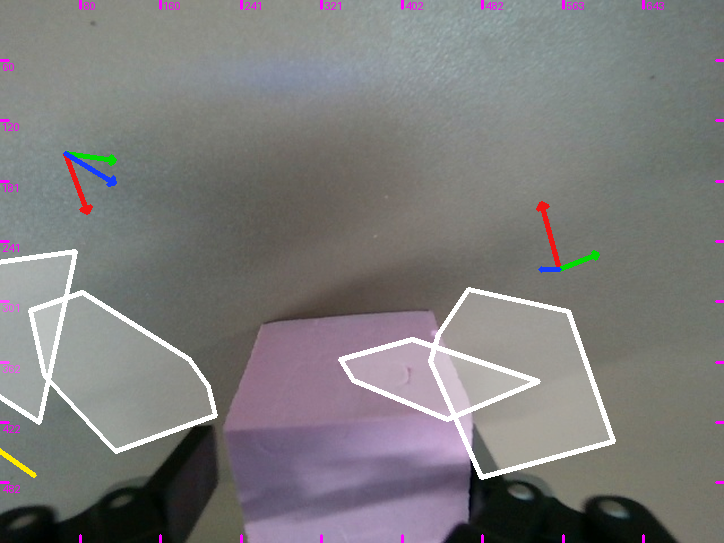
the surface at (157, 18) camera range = 12 cm.
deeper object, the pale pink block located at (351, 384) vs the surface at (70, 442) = The surface at (70, 442).
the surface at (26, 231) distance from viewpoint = 15 cm.
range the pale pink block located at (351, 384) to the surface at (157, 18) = 12 cm.
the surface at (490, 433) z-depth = 18 cm.
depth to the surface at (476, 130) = 14 cm.
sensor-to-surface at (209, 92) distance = 13 cm.
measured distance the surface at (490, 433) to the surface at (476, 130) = 12 cm.
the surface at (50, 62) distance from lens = 13 cm.
